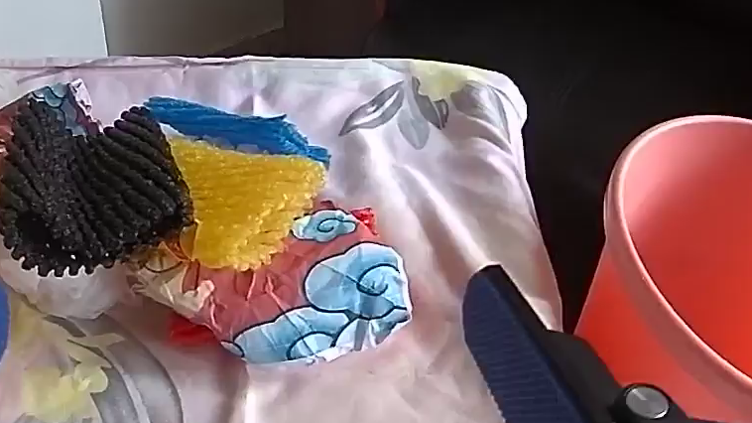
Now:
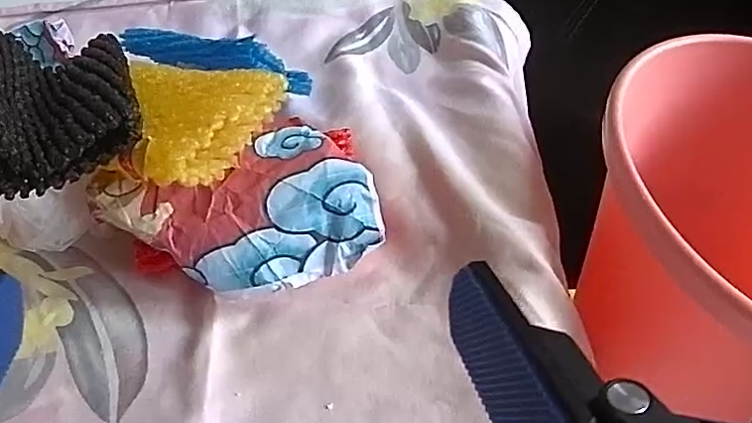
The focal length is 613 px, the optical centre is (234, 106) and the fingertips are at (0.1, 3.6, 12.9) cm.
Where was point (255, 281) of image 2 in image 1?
[291, 355]
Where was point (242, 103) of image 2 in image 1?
[287, 191]
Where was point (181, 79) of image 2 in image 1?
[221, 161]
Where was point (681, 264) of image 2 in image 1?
[671, 333]
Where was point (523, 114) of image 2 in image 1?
[526, 191]
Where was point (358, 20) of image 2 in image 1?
[370, 93]
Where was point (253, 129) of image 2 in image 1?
[295, 215]
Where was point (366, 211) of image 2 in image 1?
[396, 292]
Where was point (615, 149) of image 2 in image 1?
[614, 223]
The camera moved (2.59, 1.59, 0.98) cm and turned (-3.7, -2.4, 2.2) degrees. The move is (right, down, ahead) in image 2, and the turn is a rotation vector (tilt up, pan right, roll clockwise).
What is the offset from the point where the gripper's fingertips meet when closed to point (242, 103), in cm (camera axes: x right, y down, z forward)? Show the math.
Match in image 1: (287, 191)
Lens distortion: small
Without the rotation = (287, 191) rotated by (3.7, 2.4, -2.2) degrees = (315, 149)
Disparity in x = 315 - 242 = 73 px
Pixels from centre = 315 - 234 = 81 px
Depth = (focal length * move right - pixels from centre * move ahead) / disparity = (613 * 2.59 - 81 * 0.98) / 73 = (1587.67 - 79.38) / 73 = 1508.29 / 73 = 20.7 cm
Right of the camera = (x - centre x) * depth / focal length = (242 - 234) * 20.7 / 613 = 0.3 cm
Down from the camera = (y - centre y) * depth / focal length = (103 - 106) * 20.7 / 613 = -0.1 cm
From the fingertips = (right, down, depth) - fingertips = (0.3, -0.1, 20.7) - (0.1, 3.6, 12.9) = (0.2, -3.7, 7.8) cm
Between the fingers? no
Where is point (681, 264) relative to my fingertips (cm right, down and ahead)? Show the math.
Match in image 1: (671, 333)
Lens distortion: too large to triangulate
Depth by eye ~ 16.3 cm
Right of the camera ~ 15.3 cm
Down from the camera ~ 5.4 cm
From the fingertips = (right, down, depth) - fingertips = (15.3, 5.4, 16.3) - (0.1, 3.6, 12.9) = (15.2, 1.8, 3.4) cm
Between the fingers? no
